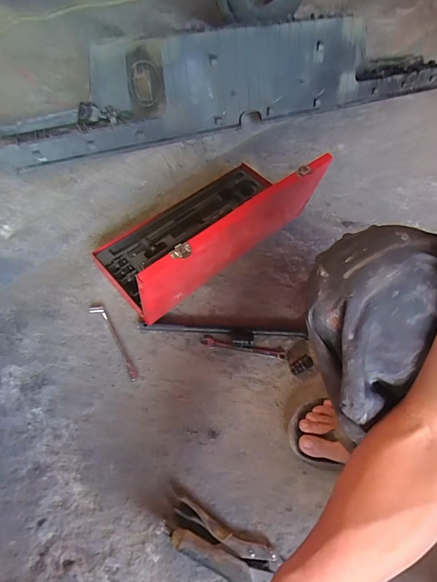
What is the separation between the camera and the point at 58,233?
0.73 meters

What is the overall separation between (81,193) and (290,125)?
66.0 centimetres

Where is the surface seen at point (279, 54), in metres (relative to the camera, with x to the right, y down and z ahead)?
(0.166, -0.636, 0.932)

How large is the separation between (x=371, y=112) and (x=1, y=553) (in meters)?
1.39

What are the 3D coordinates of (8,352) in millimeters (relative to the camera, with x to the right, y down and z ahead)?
(-379, 111, 625)

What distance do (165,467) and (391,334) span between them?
1.414ft

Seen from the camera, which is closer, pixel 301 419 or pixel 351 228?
pixel 301 419

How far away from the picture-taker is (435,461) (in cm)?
26.7

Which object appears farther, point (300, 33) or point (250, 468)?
point (300, 33)

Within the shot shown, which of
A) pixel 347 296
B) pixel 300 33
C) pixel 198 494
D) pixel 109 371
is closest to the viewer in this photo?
pixel 347 296

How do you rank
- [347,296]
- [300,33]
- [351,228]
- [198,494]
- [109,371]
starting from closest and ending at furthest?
[347,296] → [198,494] → [109,371] → [351,228] → [300,33]

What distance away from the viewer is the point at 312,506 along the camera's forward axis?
53.2 cm

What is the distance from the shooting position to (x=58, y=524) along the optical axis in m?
0.51

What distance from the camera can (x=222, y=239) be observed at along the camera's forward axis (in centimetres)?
57.7

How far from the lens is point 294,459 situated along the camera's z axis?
22.10 inches

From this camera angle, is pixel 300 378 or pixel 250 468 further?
pixel 300 378

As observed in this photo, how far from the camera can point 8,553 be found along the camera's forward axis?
0.48 meters

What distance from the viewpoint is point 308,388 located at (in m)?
0.62

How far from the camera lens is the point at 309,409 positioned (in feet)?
1.93

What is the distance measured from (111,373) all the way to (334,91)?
1040 millimetres

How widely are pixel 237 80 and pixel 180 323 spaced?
25.88 inches

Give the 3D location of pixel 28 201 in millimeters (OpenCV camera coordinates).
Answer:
(-408, -193, 742)

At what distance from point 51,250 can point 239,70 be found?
0.64m
